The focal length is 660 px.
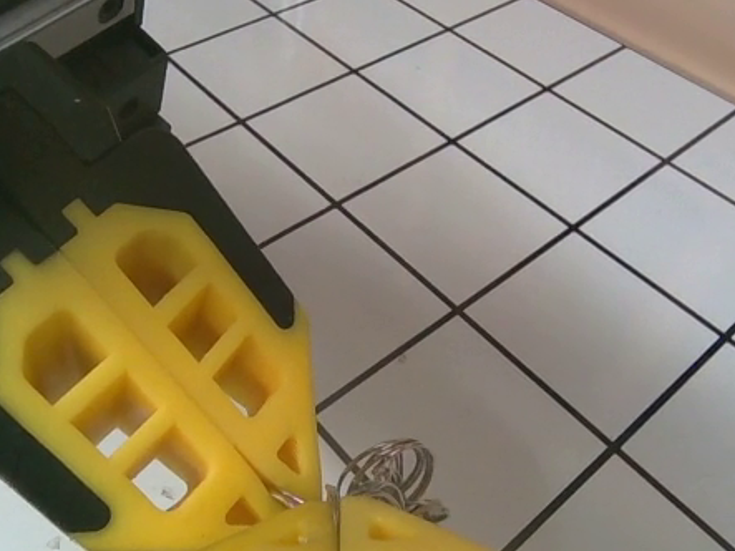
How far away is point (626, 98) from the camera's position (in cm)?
48.9

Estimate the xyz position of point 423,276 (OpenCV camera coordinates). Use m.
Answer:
(0.030, 0.001, 0.363)

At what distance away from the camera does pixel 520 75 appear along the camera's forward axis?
19.61 inches

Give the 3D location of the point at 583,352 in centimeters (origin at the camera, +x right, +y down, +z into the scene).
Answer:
(10.9, 3.9, 33.9)

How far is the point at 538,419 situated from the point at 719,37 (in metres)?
0.371

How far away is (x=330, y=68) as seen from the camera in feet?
1.590

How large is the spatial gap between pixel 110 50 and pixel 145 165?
43mm

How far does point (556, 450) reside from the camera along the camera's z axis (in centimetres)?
30.2

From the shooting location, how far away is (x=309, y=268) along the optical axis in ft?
1.179

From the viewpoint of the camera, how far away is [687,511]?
0.948 feet

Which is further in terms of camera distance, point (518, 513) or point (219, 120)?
point (219, 120)

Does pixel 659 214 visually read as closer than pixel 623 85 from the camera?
Yes

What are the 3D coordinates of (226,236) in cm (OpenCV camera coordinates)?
(-2.4, -0.7, 11.0)

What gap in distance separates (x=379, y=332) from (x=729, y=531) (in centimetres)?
17.6

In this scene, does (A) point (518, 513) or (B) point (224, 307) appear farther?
(A) point (518, 513)

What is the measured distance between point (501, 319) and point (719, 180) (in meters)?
0.198

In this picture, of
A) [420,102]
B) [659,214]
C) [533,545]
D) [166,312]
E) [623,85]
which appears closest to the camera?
[166,312]

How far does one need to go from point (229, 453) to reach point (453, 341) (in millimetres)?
243

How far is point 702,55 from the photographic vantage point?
528 mm

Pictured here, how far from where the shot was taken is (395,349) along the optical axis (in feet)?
1.083

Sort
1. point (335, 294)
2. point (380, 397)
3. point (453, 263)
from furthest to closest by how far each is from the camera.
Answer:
point (453, 263) > point (335, 294) > point (380, 397)

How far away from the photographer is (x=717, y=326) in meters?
0.358

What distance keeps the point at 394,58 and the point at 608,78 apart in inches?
6.30
